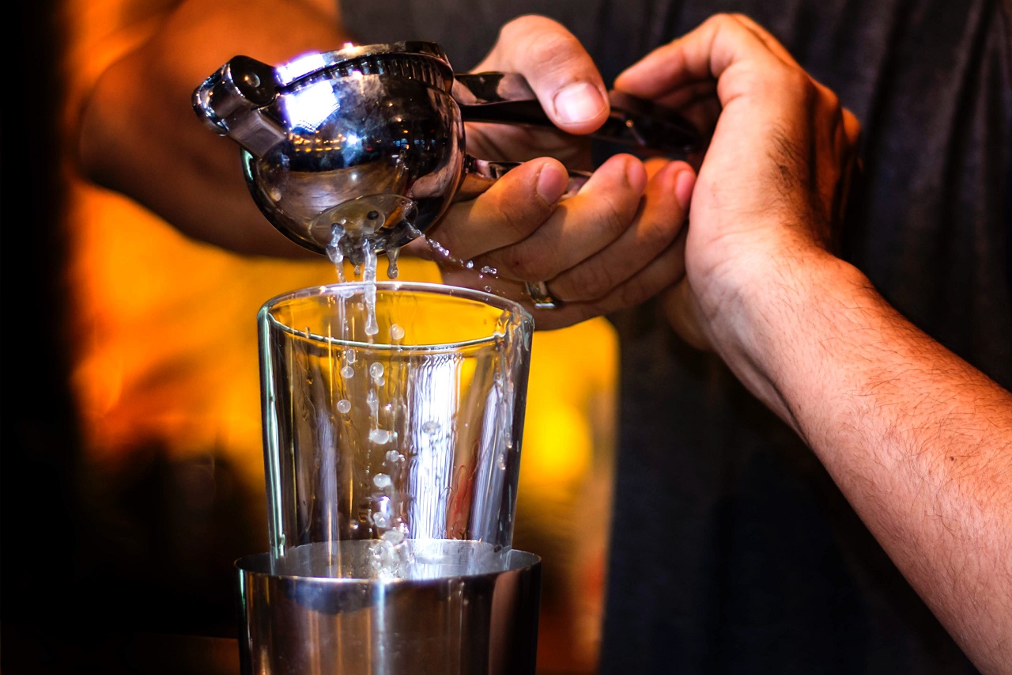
the glass rim camera distance (centimeters) = 39.5
the glass rim length estimate (centimeters) = 8.2
the stainless steel press span across (centimeters) = 6.5
depth of the clear drinking glass (centimeters) = 40.6
grip width for the clear drinking glass (centimeters) = 9.1
camera-to-stainless steel press distance (centimeters) = 41.4
